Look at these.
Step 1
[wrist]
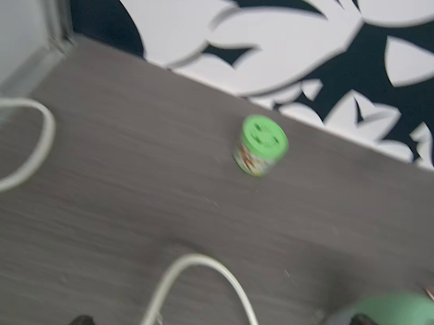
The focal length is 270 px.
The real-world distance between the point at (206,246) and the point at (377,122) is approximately 44.5 centimeters.
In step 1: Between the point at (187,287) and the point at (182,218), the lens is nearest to the point at (187,287).
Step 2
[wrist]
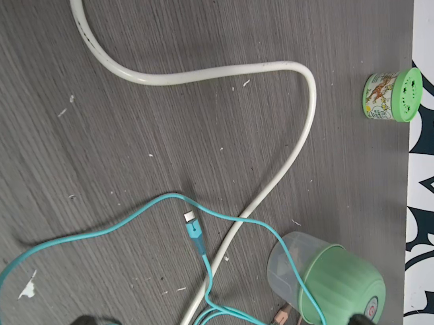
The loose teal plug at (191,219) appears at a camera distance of 21.1 centimeters.
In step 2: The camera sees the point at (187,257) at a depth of 25.6 centimeters.
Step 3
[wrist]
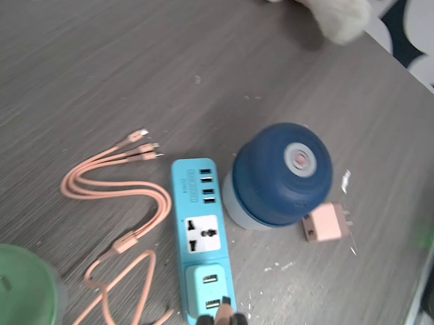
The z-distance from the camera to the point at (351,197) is 37.1 centimeters.
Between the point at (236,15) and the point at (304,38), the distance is 12.1 centimeters.
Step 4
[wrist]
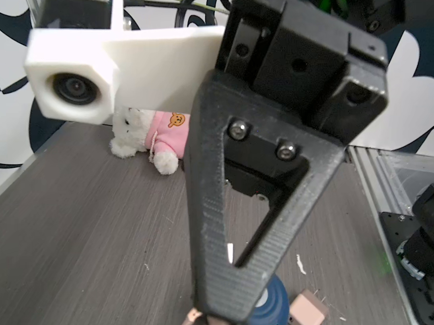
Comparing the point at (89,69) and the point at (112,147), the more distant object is the point at (112,147).
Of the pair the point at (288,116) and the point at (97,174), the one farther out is the point at (97,174).
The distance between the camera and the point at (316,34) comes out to 9.6 centimeters.
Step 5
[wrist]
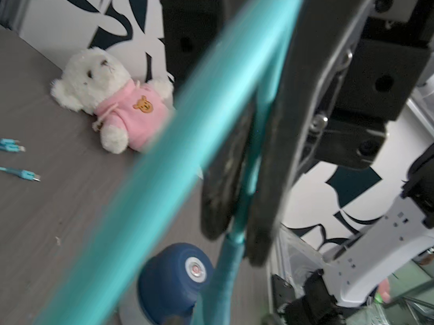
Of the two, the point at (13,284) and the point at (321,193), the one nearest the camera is the point at (13,284).
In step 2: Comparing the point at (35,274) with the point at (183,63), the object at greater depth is the point at (183,63).
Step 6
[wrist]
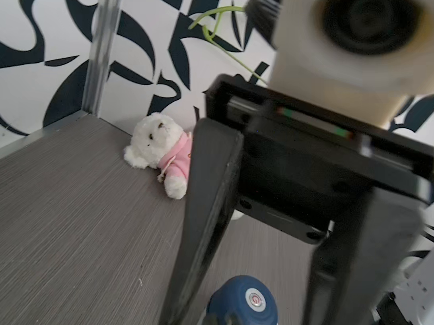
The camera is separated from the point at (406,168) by 10.3 centimeters.
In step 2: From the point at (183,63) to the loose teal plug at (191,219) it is 12.0 centimeters.
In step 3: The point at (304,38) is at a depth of 46.1 centimeters.
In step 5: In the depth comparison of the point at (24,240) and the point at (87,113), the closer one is the point at (24,240).
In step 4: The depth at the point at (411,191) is 58.6 centimeters.
